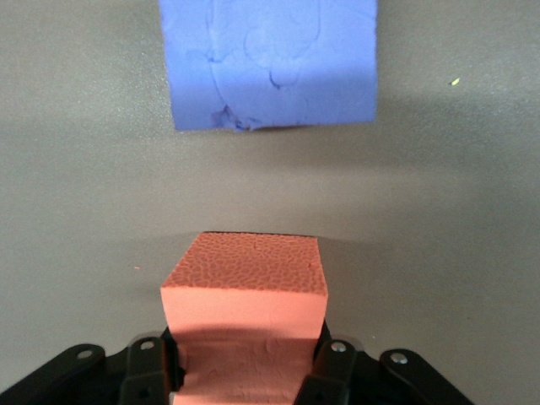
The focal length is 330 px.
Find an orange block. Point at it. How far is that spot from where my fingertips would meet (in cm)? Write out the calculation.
Where the fingertips would meet: at (252, 329), depth ≈ 16.4 cm
Orange block: at (245, 295), depth ≈ 11.3 cm
Forward = object depth − fingertip depth = 11.3 − 16.4 = -5.1 cm
Right of the fingertips ≈ 0.1 cm
Down from the fingertips ≈ -3.1 cm
Total distance = √(forward² + right² + down²) = √((-5.1)² + 0.1² + (-3.1)²) = 6.0 cm
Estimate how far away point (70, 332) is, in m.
0.19
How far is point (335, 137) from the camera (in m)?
0.15
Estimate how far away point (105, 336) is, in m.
0.19
